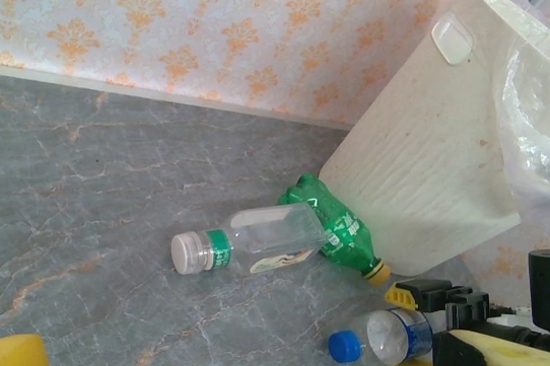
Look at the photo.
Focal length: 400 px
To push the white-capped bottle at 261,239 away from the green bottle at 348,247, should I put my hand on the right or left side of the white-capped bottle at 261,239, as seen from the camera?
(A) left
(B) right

(B)

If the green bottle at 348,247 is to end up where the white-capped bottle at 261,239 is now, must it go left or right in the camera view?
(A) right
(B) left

(B)

